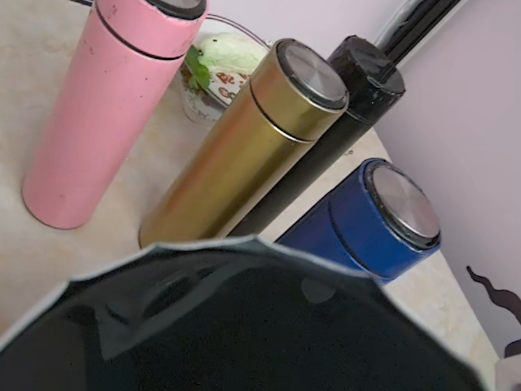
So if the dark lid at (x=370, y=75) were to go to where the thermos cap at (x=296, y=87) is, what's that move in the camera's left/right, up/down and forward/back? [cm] 6.8 centimeters left, 2.1 centimeters down, 6.3 centimeters back
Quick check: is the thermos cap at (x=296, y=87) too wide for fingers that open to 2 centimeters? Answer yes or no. yes
